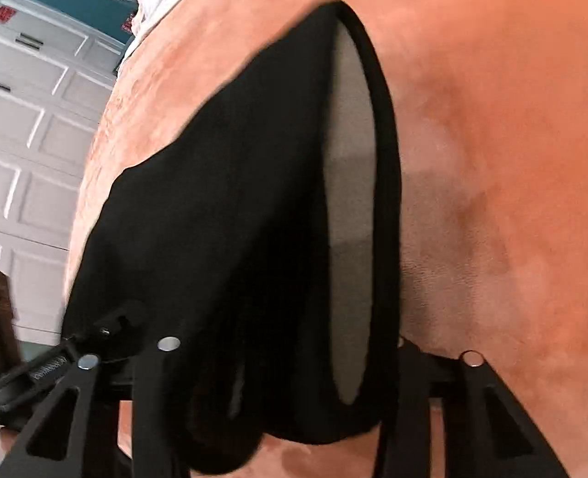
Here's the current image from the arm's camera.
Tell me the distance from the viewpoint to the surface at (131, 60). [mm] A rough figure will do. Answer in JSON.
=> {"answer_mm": 763}
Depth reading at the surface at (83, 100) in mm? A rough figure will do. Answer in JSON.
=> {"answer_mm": 1198}
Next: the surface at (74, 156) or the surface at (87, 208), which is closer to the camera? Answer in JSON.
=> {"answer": "surface at (87, 208)"}
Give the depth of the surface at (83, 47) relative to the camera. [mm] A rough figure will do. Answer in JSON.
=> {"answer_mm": 1194}
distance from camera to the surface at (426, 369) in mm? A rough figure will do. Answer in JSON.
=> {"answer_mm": 70}
